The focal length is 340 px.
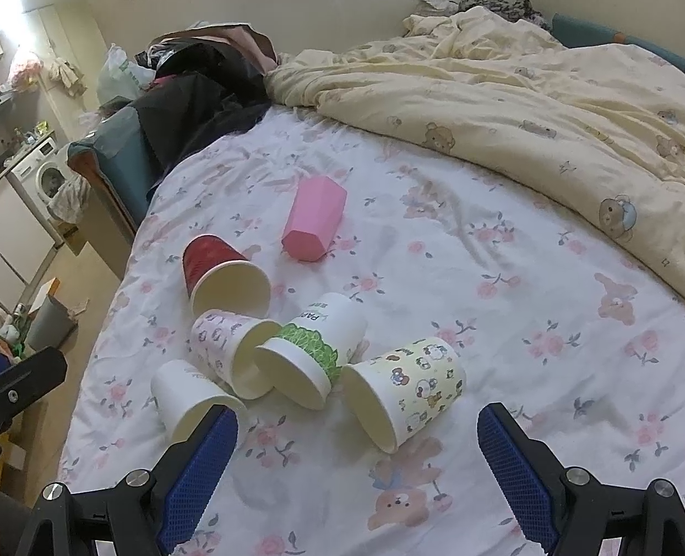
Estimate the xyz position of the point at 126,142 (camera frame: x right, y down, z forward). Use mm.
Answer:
(-422, -279, 530)

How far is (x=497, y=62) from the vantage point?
2.190 ft

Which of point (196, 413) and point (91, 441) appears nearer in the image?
point (196, 413)

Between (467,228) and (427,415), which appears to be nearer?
(427,415)

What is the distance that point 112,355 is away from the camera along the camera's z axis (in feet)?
1.098

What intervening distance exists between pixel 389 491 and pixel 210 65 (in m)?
1.235

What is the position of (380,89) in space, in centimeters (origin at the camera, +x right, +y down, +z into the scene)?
(6.7, -35.6, 56.5)

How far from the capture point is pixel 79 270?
159.5 centimetres

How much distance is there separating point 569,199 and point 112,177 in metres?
0.718

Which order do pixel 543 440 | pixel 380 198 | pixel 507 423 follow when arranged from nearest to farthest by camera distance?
pixel 507 423
pixel 543 440
pixel 380 198

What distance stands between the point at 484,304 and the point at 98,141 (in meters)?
0.657

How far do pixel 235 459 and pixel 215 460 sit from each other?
0.190 m

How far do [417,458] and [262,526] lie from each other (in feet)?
0.427

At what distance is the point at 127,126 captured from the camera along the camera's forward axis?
1.748ft

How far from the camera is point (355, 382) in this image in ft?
0.718

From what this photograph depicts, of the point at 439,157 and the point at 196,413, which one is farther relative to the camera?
the point at 439,157

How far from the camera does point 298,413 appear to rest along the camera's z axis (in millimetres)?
269

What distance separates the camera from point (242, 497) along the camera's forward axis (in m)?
0.220

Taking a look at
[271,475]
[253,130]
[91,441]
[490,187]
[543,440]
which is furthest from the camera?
[253,130]

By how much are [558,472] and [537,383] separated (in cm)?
20.0

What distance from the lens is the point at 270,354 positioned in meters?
0.242

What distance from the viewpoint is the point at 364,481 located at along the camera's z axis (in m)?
0.213

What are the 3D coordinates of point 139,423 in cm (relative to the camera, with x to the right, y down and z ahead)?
(-21.1, 14.2, 27.8)
